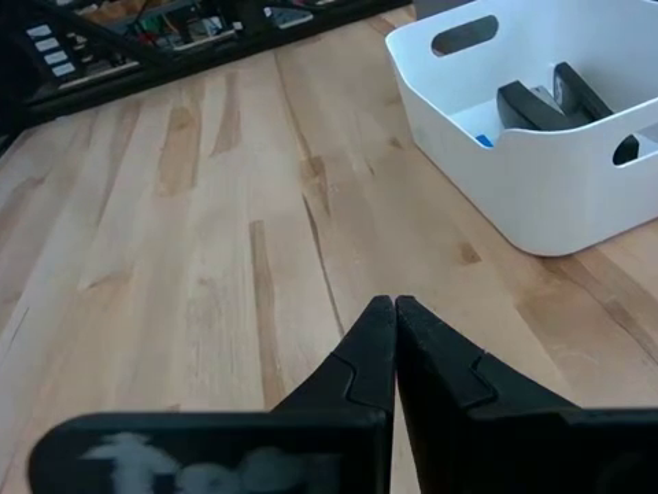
Input: how far is the stapler at pixel <554, 104> from the point at <631, 85> in real life
Output: approximately 47 mm
Input: Depth estimate for the stapler at pixel <554, 104>, please.
Output: approximately 297 mm
Input: I want to know how far the point at <455, 250> is from the camera.
Output: approximately 258 mm
Input: When you look at this picture and think about how far things are from the camera, which would you say is nearer, the point at <425, 128> or the point at <318, 336>?
Output: the point at <318, 336>
Input: Which one is closer to the lens, the point at <631, 85> or the point at <529, 55>, in this image?
Output: the point at <631, 85>
Input: The point at <174, 406>: less than 110 mm from camera? Reply YES or NO.
Output: NO
